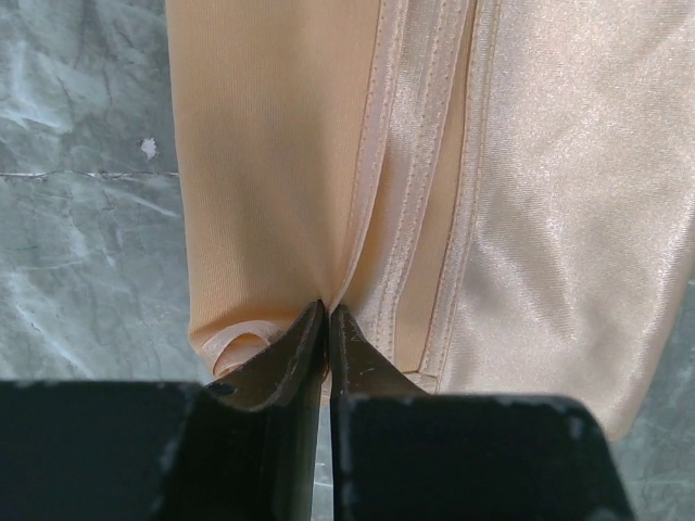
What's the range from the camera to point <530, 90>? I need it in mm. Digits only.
125

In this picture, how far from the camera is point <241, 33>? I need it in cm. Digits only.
11.7

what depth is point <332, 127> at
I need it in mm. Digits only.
126

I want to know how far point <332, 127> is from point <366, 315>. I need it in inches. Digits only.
2.5

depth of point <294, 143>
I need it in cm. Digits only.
12.8

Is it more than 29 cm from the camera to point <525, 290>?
no

